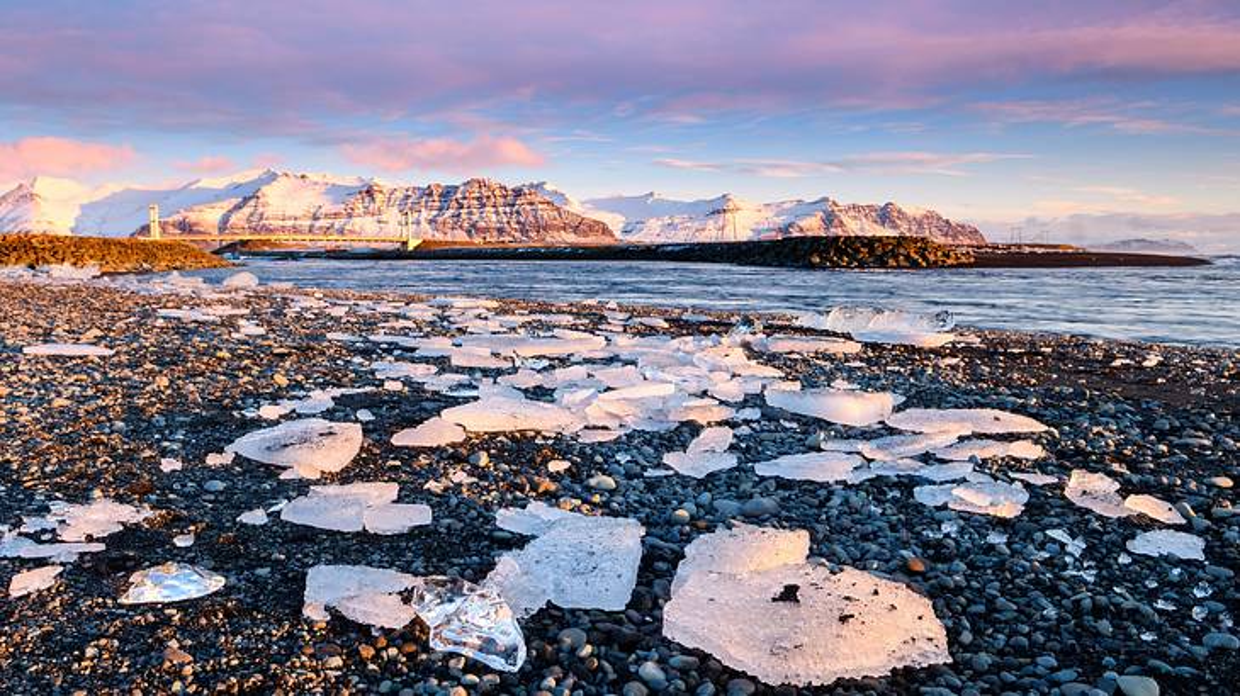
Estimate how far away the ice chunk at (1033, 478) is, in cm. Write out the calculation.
Opposite edges: (1008, 474), (1058, 483)
Physical span ~ 27.6 cm
Span in pixels = sqrt((1058 - 1008)**2 + (483 - 474)**2) = 51 px
Focal length ~ 780 px
Depth = focal length * physical span / span in pixels = 780 * 27.6 / 51 = 422.1 cm
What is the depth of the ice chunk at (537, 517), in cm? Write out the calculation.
Opposite edges: (499, 528), (571, 512)
Physical span ~ 33.3 cm
Span in pixels = sqrt((571 - 499)**2 + (528 - 512)**2) = 74 px
Depth = focal length * physical span / span in pixels = 780 * 33.3 / 74 = 351.0 cm
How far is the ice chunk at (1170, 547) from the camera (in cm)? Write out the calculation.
Opposite edges: (1127, 541), (1204, 549)
Physical span ~ 33.7 cm
Span in pixels = sqrt((1204 - 1127)**2 + (549 - 541)**2) = 77 px
Depth = focal length * physical span / span in pixels = 780 * 33.7 / 77 = 341.4 cm
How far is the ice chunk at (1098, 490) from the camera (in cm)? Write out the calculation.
Opposite edges: (1065, 485), (1133, 512)
Physical span ~ 37.2 cm
Span in pixels = sqrt((1133 - 1065)**2 + (512 - 485)**2) = 73 px
Depth = focal length * physical span / span in pixels = 780 * 37.2 / 73 = 397.5 cm
